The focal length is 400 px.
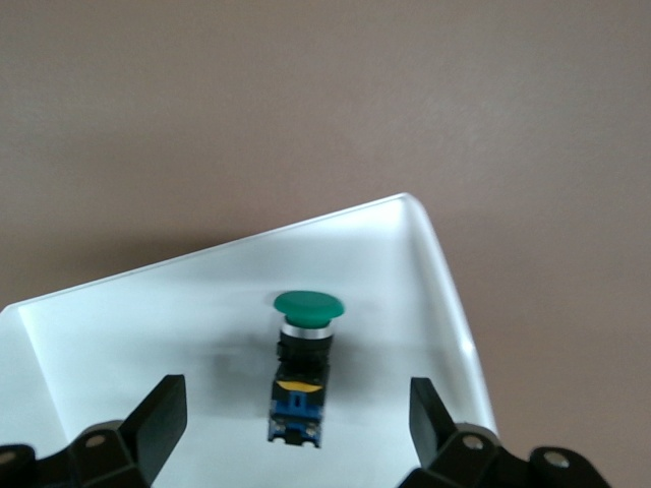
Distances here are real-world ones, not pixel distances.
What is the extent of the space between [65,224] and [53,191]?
1.08 inches

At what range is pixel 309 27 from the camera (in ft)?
0.934

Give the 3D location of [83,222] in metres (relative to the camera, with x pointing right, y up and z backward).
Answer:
(-0.197, 0.019, -0.316)

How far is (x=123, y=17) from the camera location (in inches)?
11.48

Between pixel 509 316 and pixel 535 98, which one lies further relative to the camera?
pixel 509 316

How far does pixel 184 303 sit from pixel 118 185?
134 mm

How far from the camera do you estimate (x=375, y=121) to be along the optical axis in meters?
0.291

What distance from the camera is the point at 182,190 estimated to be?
0.307 metres

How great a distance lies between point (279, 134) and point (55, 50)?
7.23 inches

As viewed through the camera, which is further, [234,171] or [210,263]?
[234,171]

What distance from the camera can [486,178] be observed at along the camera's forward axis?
292mm

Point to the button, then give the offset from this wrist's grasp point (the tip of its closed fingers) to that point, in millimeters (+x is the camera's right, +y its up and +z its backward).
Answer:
(301, 365), offset (-3, -5, -48)

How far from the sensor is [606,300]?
0.982 ft

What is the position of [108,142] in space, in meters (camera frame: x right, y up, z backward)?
(-0.172, 0.081, -0.306)

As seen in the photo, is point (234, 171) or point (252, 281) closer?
point (252, 281)

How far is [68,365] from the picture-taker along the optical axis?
254 millimetres

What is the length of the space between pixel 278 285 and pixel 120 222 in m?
0.164

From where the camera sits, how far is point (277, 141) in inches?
11.72
